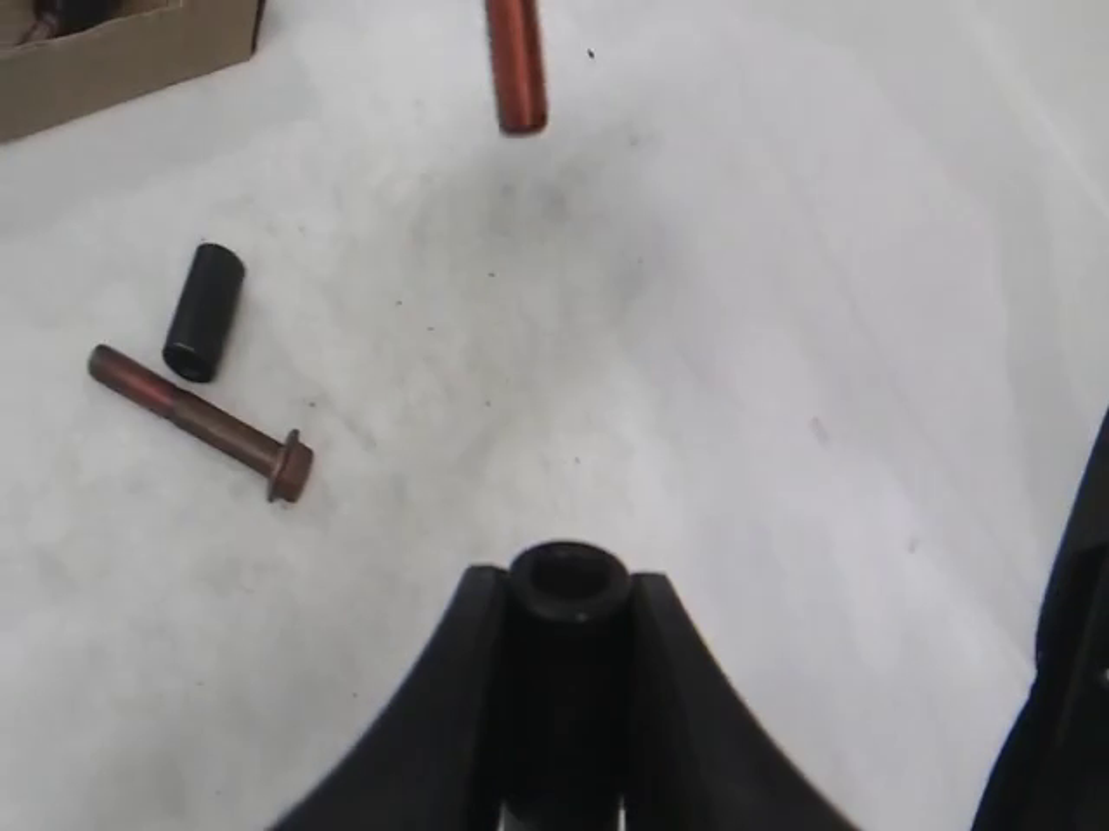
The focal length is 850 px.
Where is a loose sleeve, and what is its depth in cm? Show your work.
Location: (201, 312)
Opposite edges: (183, 379), (226, 249)
Size in pixels = √((226 - 183)² + (379 - 249)²) = 137 px
Physical size ≈ 4.4 cm
Distance = focal length · physical size / size in pixels = 850 · 4.4 / 137 = 27.3 cm
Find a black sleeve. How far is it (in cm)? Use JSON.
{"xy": [567, 606], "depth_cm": 10.0}
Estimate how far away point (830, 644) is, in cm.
33.0
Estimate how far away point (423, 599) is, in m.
0.27
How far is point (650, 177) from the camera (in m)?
0.38
